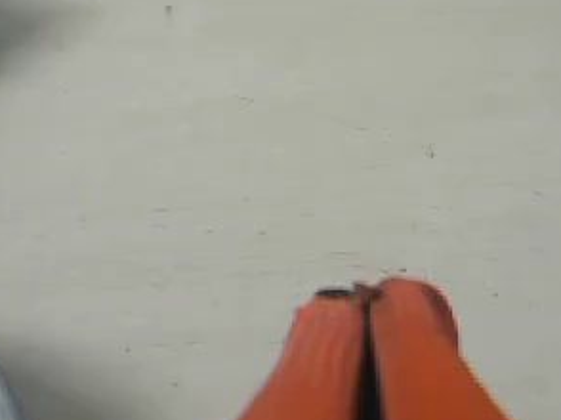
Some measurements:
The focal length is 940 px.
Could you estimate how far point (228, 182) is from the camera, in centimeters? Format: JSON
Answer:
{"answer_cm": 40.3}
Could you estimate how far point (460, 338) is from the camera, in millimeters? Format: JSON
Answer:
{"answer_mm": 331}
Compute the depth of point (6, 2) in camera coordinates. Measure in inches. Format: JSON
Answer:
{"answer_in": 20.9}
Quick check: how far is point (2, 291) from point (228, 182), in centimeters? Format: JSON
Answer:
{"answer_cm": 9.6}
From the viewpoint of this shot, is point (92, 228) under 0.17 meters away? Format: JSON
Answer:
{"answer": false}
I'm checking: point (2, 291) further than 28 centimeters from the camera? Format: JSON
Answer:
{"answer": true}
